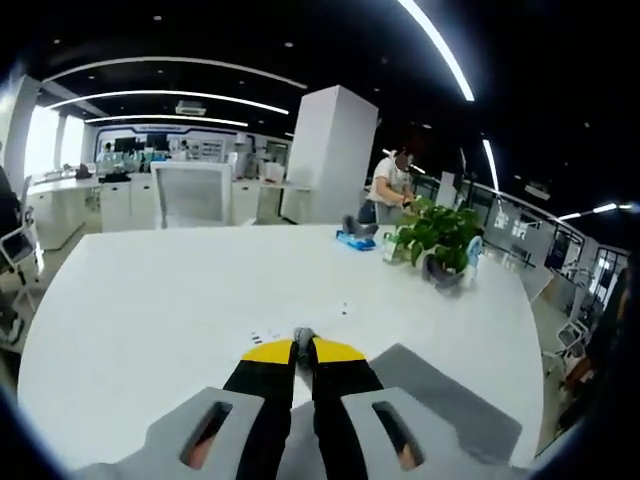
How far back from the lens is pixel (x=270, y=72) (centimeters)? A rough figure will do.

282 centimeters

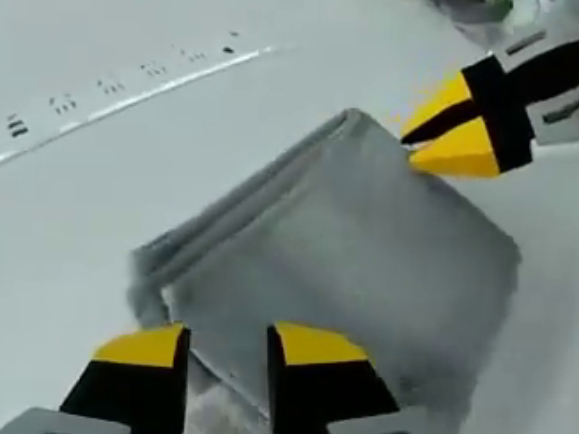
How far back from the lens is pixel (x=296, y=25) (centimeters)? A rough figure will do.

38 centimeters

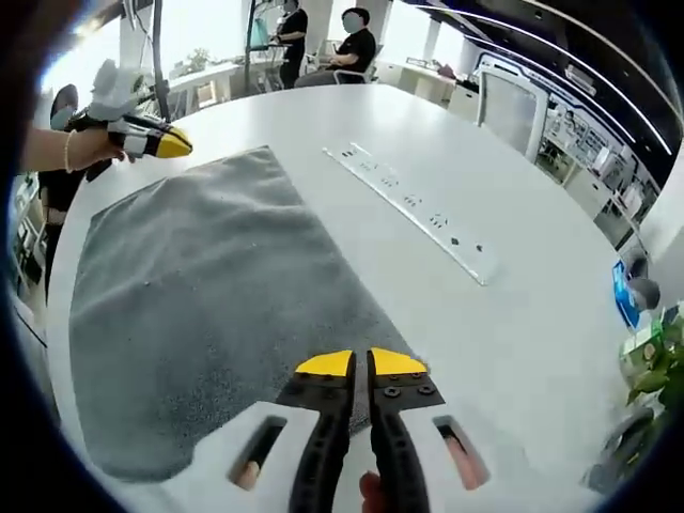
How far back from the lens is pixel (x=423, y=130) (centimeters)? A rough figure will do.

44 centimeters

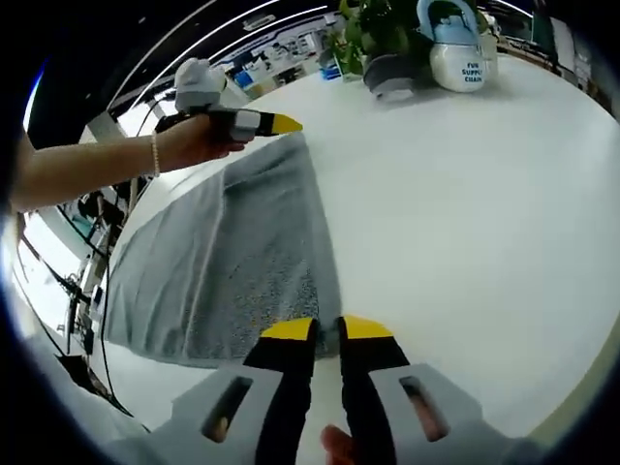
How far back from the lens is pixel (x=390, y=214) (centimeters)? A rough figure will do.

16 centimeters

